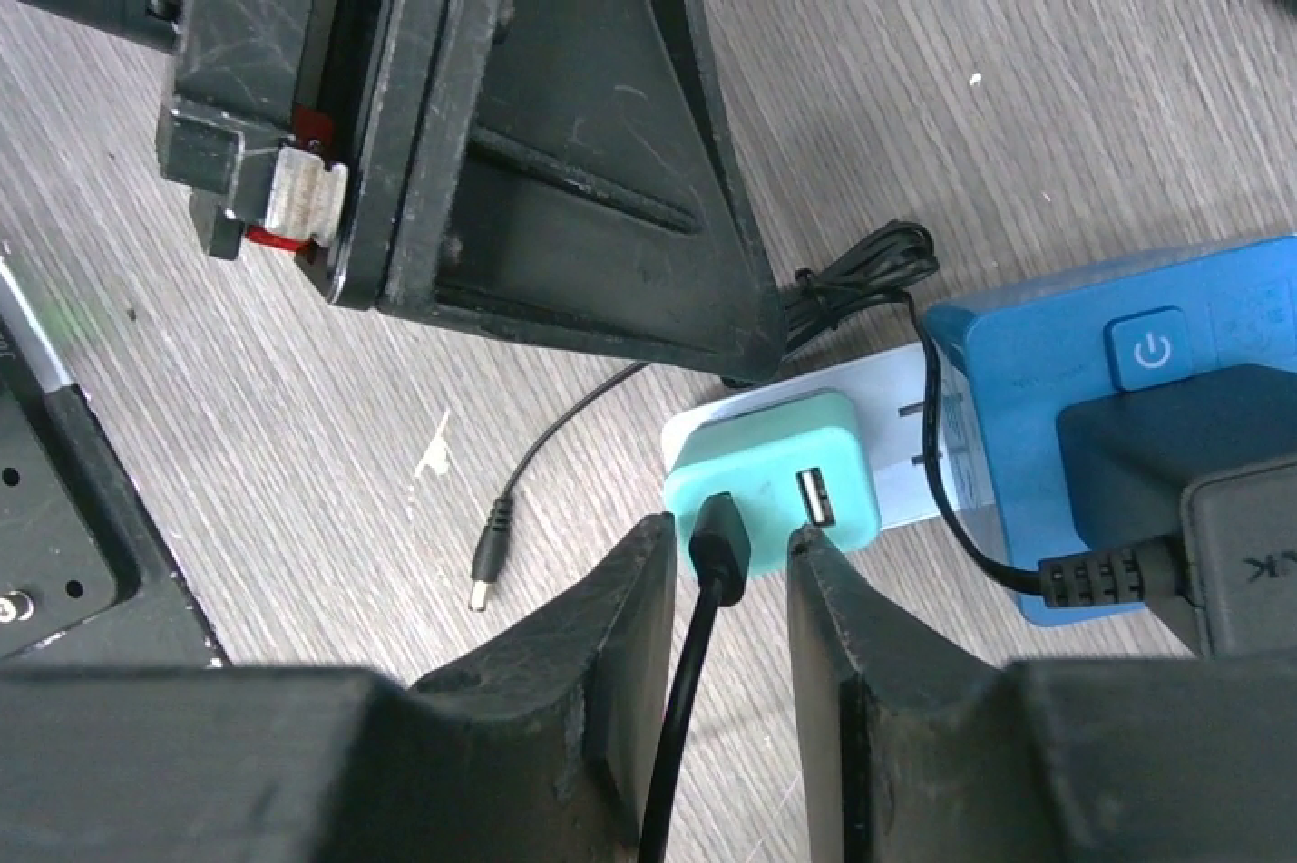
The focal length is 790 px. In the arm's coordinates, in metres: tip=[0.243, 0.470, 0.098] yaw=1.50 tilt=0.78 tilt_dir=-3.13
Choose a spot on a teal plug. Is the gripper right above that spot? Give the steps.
Teal plug: at (782, 454)
Where the gripper would land: (727, 539)
Gap right in the picture ≈ 0.011 m
Gap up in the picture ≈ 0.016 m
Picture right, in the arm's axes = (cos(yaw), sin(yaw)) = (cos(1.50), sin(1.50)) = (0.071, 0.997)
Picture up, in the arm's axes = (-sin(yaw), cos(yaw)) = (-0.997, 0.071)
Move = gap right · picture right + gap up · picture up = 0.011 · (0.071, 0.997) + 0.016 · (-0.997, 0.071) = (-0.015, 0.012) m
New position = tip + move = (0.243, 0.470) + (-0.015, 0.012) = (0.228, 0.482) m
Distance to move = √((-0.015)² + 0.012²) = 0.019 m
Lined up (within 0.02 m)? 0.019 < 0.02, so yes
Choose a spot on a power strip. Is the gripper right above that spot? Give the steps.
Power strip: at (1294, 318)
Where the gripper would land: (727, 539)
Gap right in the picture ≈ 0.094 m
Gap up in the picture ≈ 0.041 m
Picture right, in the arm's axes = (cos(yaw), sin(yaw)) = (cos(1.50), sin(1.50)) = (0.071, 0.997)
Picture up, in the arm's axes = (-sin(yaw), cos(yaw)) = (-0.997, 0.071)
Move = gap right · picture right + gap up · picture up = 0.094 · (0.071, 0.997) + 0.041 · (-0.997, 0.071) = (-0.034, 0.097) m
New position = tip + move = (0.243, 0.470) + (-0.034, 0.097) = (0.209, 0.567) m
Distance to move = √((-0.034)² + 0.097²) = 0.103 m
Lined up (within 0.02 m)? 0.103 ≥ 0.02, so no
